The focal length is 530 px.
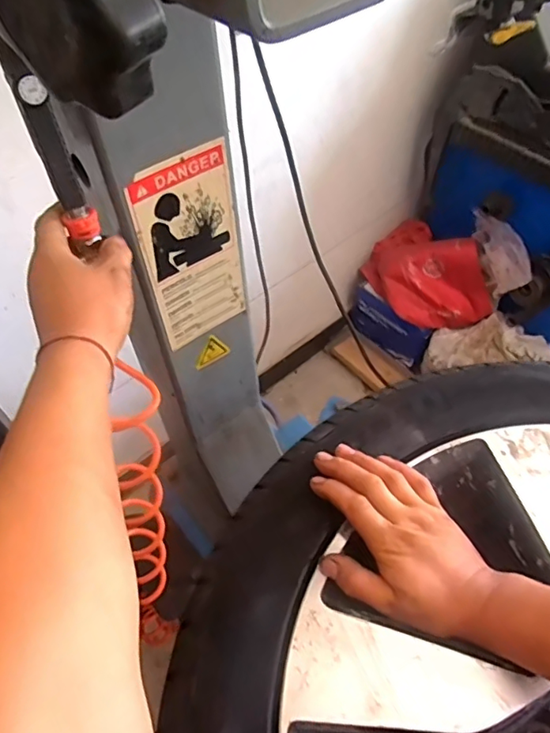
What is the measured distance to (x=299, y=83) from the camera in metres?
1.11

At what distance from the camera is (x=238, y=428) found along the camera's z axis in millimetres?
761

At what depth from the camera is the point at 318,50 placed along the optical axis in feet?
3.51

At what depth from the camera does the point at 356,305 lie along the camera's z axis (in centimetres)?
160.6

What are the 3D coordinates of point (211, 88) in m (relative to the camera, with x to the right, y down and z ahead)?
(-0.051, -0.222, 0.428)

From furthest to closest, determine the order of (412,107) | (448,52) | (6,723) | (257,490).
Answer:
1. (412,107)
2. (448,52)
3. (257,490)
4. (6,723)

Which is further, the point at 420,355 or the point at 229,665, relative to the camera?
the point at 420,355

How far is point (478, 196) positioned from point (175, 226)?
3.656 feet

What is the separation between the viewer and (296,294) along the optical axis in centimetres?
148.0

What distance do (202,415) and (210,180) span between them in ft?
1.05

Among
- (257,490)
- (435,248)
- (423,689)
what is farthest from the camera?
(435,248)

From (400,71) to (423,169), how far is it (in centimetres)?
30.6

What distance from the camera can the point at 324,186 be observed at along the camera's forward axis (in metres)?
1.33

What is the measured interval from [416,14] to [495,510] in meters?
1.01

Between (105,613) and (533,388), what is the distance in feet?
1.45

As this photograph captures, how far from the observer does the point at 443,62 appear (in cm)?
116.0

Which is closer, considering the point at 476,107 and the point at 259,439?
the point at 259,439

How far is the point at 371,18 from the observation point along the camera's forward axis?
41.13 inches

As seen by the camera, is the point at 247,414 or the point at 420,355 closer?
the point at 247,414

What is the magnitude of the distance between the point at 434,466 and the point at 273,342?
1079 mm

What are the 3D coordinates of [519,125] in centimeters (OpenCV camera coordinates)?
(53.5, -52.8, 117.0)

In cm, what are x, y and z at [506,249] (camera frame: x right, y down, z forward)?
(57.2, -28.7, 131.8)

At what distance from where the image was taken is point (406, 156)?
55.02 inches
